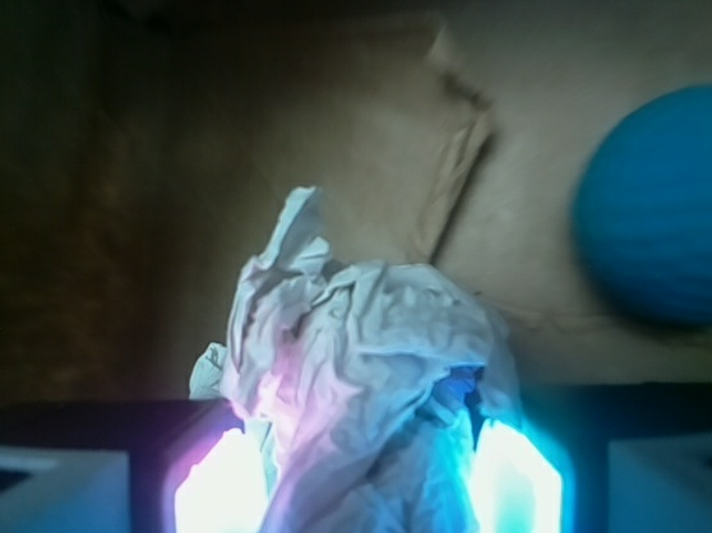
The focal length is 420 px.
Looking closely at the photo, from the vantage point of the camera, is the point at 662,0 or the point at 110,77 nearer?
the point at 662,0

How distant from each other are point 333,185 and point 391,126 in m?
0.02

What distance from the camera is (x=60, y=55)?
91mm

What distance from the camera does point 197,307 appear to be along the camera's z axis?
4.80 inches

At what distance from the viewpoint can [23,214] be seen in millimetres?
101

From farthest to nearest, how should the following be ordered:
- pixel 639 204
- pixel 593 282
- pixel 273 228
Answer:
pixel 273 228 → pixel 593 282 → pixel 639 204

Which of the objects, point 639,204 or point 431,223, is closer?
point 639,204

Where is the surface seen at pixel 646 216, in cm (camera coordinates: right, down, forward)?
(4.8, -0.8, 6.7)

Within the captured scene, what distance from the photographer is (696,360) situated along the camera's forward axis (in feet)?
0.28

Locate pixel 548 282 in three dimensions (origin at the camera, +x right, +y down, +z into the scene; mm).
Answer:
(43, 3, 94)

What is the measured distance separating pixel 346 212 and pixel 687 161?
69mm

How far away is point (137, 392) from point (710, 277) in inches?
5.86

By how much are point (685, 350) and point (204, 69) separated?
13.7 centimetres

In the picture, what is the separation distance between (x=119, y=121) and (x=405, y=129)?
0.265ft

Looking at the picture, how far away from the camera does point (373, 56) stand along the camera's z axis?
0.10 m

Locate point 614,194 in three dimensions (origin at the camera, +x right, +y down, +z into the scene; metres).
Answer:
(0.045, -0.013, 0.072)

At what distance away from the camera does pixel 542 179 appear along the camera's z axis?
92 millimetres

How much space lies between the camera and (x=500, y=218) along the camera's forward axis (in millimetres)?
96

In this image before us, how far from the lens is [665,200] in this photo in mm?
65

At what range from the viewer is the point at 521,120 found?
0.304 ft

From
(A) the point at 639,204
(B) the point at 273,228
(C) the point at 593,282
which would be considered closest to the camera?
(A) the point at 639,204
